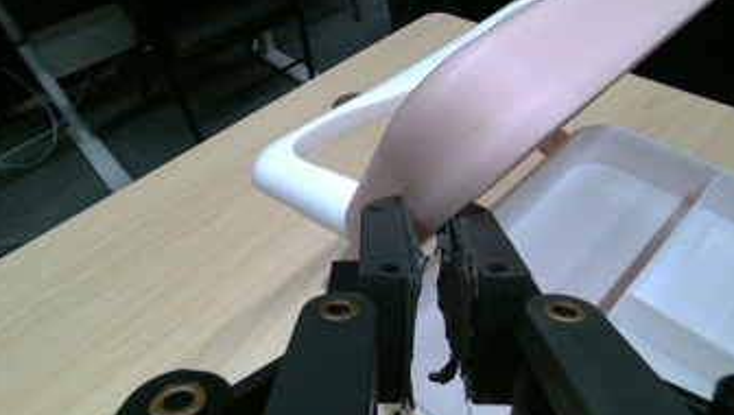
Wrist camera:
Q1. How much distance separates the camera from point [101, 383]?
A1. 35.3 cm.

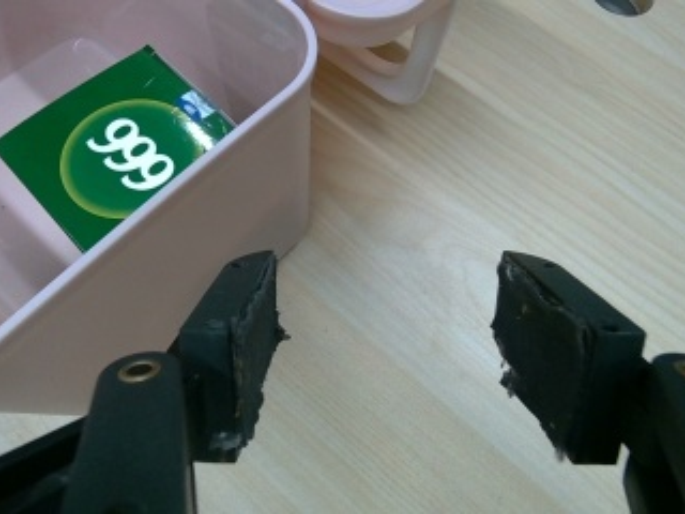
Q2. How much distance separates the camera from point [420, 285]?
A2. 25.0 cm.

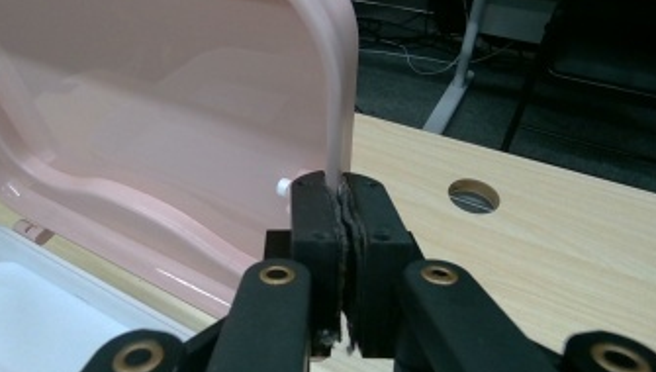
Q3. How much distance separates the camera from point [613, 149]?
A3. 147.5 cm.

